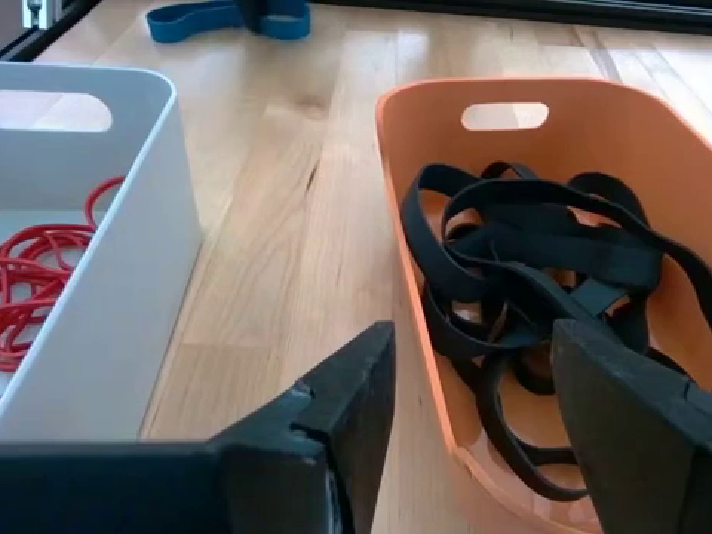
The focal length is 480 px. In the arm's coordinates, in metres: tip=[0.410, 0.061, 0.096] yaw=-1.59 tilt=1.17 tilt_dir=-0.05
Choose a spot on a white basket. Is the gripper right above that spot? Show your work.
White basket: at (25, 172)
Spot straight below the gripper: (429, 506)
Error right in the image: about -0.207 m
Error up in the image: about 0.138 m
Image right, in the arm's axes = (cos(yaw), sin(yaw)) = (cos(-1.59), sin(-1.59)) = (-0.019, -1.000)
Image up, in the arm's axes = (-sin(yaw), cos(yaw)) = (1.000, -0.019)
Move = error right * image right + error up * image up = -0.207 * (-0.019, -1.000) + 0.138 * (1.000, -0.019) = (0.142, 0.204) m
Target = tip + move = (0.410, 0.061) + (0.142, 0.204) = (0.552, 0.265) m
Distance to move = sqrt(0.142^2 + 0.204^2) = 0.249 m
Lined up (within 0.02 m)? 0.249 >= 0.02, so no
